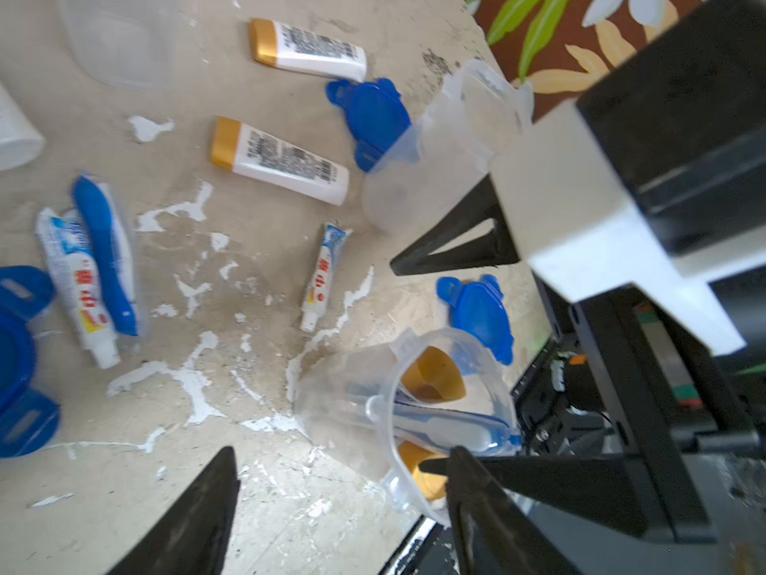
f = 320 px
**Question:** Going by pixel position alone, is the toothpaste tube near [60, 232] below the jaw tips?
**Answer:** no

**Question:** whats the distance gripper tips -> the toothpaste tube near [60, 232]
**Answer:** 22.2 centimetres

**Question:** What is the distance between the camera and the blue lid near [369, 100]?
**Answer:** 36.1 centimetres

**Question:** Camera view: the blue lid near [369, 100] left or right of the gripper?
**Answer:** right

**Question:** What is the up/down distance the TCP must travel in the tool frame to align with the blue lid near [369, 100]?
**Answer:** up by 9.6 centimetres

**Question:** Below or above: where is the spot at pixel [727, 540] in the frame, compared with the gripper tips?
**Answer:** below

